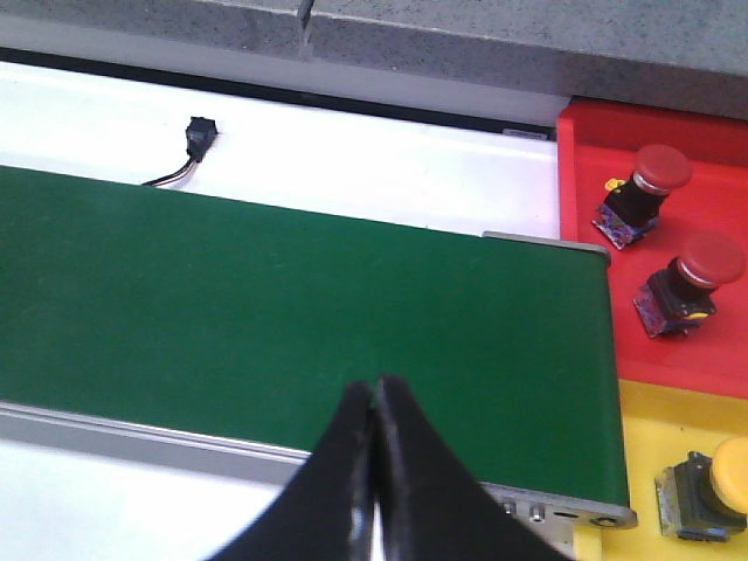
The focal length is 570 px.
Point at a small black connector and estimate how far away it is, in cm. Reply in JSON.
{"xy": [201, 131], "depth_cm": 48.2}
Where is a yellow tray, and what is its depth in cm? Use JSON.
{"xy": [669, 421], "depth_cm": 36.3}
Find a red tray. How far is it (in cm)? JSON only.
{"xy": [601, 134], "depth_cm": 49.0}
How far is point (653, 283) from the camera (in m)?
0.385
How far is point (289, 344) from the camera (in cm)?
31.1
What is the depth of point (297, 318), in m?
0.320
